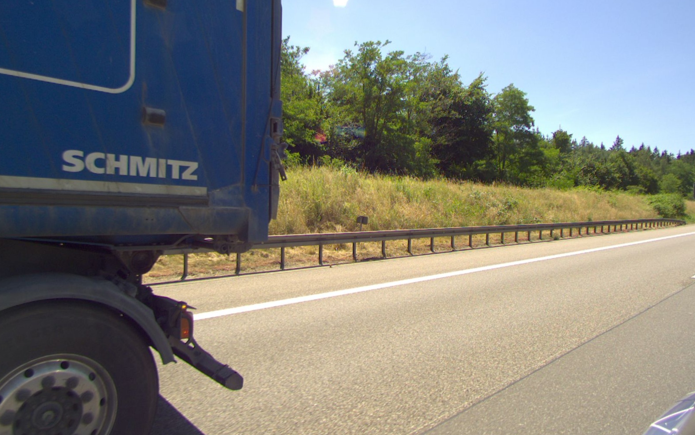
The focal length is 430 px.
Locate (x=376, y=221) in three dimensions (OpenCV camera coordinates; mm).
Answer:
(1081, 155, 16441)

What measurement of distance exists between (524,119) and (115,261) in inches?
2073

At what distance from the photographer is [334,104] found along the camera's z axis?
130 inches

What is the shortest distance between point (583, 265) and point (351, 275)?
6.49 meters

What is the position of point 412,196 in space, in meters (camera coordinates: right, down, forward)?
(3.01, -0.97, 20.36)

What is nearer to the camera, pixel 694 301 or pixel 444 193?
pixel 694 301

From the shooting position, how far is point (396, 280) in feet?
31.2

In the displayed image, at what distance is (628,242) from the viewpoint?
20.2 m

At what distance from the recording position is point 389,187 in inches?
779

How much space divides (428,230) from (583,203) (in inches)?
965

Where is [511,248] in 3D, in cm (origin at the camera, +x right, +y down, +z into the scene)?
(623, 113, 1698)

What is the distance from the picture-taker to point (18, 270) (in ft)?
7.26

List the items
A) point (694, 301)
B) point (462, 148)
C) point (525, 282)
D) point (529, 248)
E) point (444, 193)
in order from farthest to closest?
point (462, 148) → point (444, 193) → point (529, 248) → point (525, 282) → point (694, 301)

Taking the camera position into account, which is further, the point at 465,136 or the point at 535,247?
the point at 465,136

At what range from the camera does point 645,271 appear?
10.7 meters

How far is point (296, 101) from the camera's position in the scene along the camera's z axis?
2831mm

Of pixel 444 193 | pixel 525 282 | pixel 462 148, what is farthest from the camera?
pixel 462 148

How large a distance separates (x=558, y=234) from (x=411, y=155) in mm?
10839

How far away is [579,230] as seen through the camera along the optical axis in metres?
26.7

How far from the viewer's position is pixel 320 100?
2.98 meters

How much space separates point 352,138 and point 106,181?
111 ft

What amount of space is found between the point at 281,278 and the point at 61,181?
25.0ft
